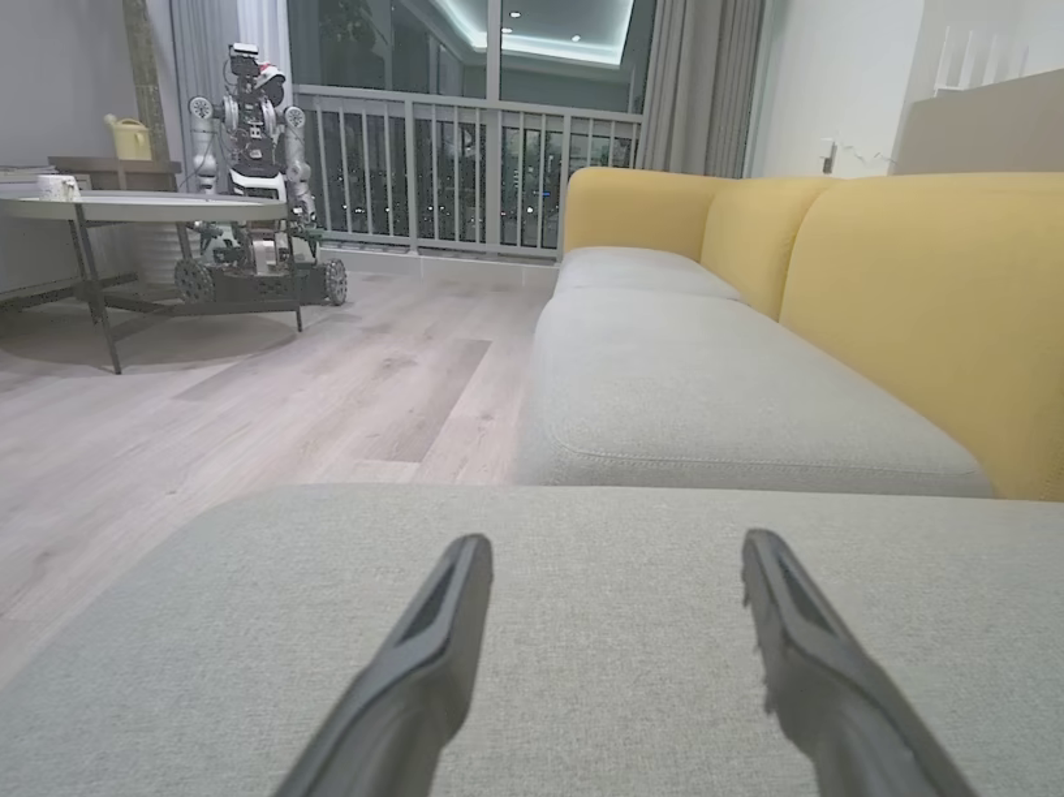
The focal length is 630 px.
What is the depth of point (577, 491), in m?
0.54
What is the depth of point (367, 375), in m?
1.95
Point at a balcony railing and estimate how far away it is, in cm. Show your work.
Position in the image: (418, 186)
Edges: (456, 249), (469, 98)
Span in pixels = √((469 − 456)² + (249 − 98)²) = 152 px
Physical span ≈ 83.0 cm
Distance from the camera = focal length × physical span ÷ span in pixels = 630 × 83.0 ÷ 152 = 344.0 cm
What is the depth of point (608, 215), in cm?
267.9
